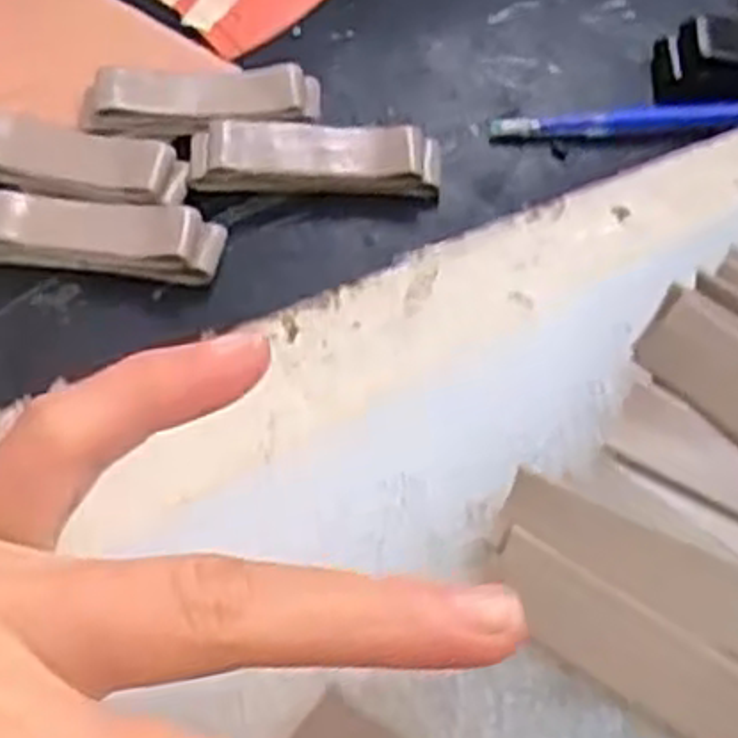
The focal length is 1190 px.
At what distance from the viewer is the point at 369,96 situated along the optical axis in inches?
13.09

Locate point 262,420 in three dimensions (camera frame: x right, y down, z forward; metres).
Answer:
(-0.023, 0.011, 0.255)

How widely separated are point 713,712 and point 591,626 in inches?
0.93

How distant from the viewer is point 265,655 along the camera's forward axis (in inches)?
6.89

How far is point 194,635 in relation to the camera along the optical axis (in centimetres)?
16.9

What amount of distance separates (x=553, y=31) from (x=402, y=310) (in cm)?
12.5

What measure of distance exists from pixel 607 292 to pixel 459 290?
0.034 metres

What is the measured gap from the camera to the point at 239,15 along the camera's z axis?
35.3cm

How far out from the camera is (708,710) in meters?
0.203

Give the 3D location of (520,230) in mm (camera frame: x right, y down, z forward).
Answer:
(36, -33, 282)

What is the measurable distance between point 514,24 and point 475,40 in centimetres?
1.4

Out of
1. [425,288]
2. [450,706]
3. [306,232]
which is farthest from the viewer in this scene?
[306,232]

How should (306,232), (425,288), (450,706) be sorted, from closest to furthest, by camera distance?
(450,706) → (425,288) → (306,232)

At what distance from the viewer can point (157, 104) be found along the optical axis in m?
0.317

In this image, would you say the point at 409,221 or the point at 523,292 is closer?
the point at 523,292

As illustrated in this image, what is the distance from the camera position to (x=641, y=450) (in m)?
0.225

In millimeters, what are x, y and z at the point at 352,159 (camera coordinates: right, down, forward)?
(-4, -55, 311)

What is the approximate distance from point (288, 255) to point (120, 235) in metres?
0.044

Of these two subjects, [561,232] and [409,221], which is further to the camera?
[409,221]

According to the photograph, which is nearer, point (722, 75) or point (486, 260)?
point (486, 260)

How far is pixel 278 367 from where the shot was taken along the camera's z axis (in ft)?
0.860

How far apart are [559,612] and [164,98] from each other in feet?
0.598

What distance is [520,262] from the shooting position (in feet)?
0.906
